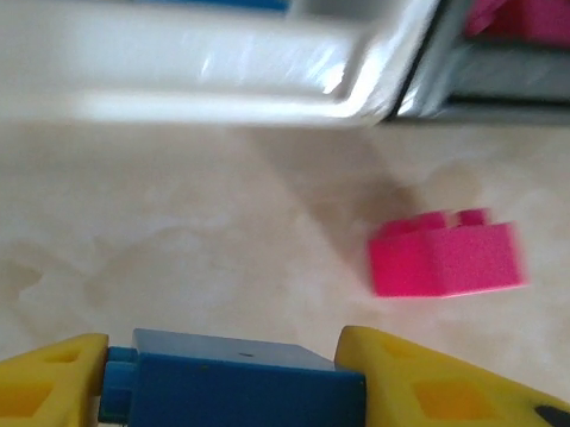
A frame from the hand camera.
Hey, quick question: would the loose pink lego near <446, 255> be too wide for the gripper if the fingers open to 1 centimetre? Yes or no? Yes
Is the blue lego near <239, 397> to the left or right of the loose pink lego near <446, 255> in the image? Left
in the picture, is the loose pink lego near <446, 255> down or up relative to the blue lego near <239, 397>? Up
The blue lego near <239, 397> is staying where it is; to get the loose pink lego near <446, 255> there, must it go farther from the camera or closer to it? Closer
